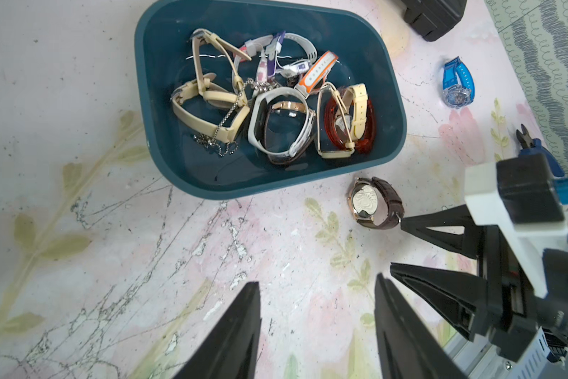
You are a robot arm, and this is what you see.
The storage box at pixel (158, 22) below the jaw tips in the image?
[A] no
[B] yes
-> A
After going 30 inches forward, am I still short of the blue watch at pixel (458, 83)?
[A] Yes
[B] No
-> B
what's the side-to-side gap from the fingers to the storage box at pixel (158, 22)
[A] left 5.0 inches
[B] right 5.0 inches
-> A
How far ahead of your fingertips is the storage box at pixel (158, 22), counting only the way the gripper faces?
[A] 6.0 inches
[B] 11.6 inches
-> A
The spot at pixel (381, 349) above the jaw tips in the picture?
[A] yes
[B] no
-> B
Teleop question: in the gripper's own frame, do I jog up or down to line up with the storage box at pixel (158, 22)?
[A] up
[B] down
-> A
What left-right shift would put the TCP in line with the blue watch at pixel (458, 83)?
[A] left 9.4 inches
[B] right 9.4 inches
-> B
